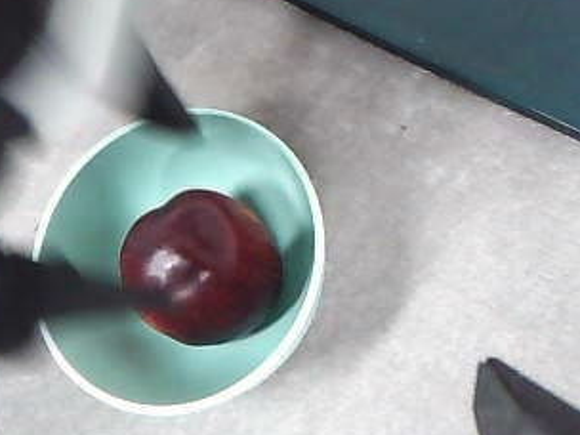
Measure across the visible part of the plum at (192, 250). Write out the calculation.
Real span ≈ 5.9 cm
Edges: (165, 204), (241, 334)
Apparent span = √((241 − 165)² + (334 − 204)²) = 151 px
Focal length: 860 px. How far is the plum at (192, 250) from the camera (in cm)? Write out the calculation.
Depth = focal length × real span ÷ apparent span = 860 × 5.9 ÷ 151 = 33.6 cm
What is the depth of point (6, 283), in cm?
23.5
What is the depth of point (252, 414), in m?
0.354
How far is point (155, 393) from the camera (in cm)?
32.2
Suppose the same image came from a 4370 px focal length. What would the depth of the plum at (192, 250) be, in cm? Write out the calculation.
Depth = focal length × real span ÷ apparent span = 4370 × 5.9 ÷ 151 = 170.7 cm
